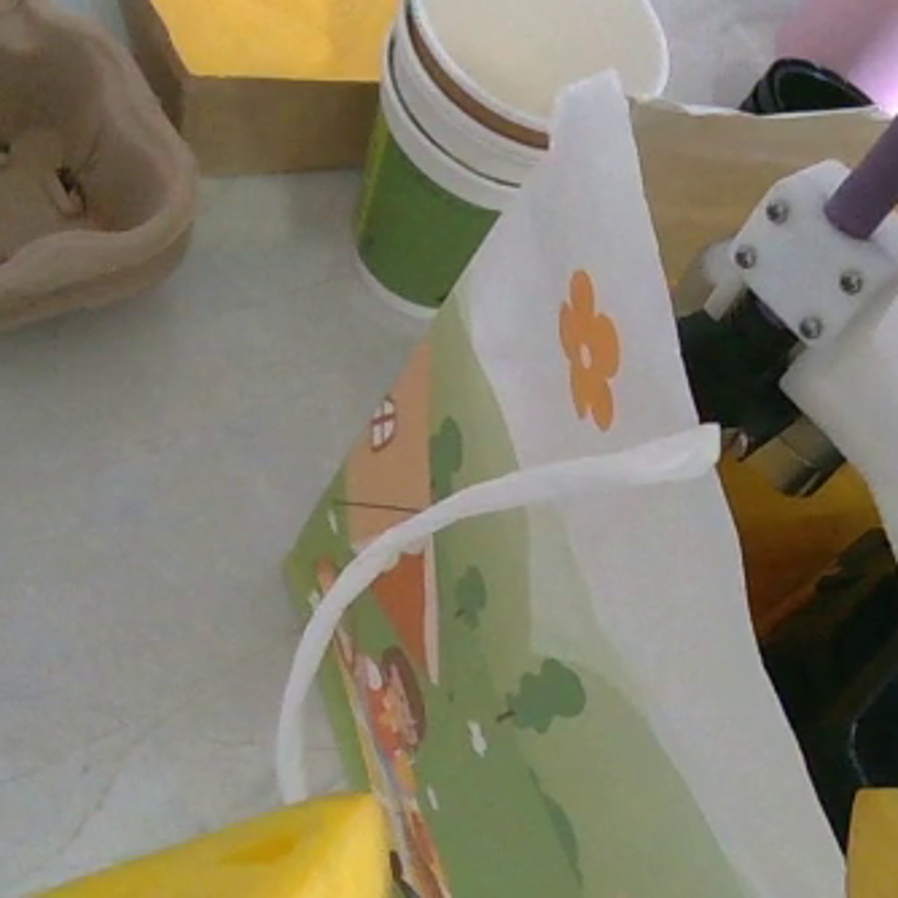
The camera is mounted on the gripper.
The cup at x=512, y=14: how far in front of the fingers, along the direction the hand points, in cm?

29.3

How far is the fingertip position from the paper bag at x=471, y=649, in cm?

13.3

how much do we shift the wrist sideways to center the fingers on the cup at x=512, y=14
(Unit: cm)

left 3.1

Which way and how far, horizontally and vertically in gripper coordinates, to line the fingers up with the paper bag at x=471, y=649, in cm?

left 2.9 / down 6.3

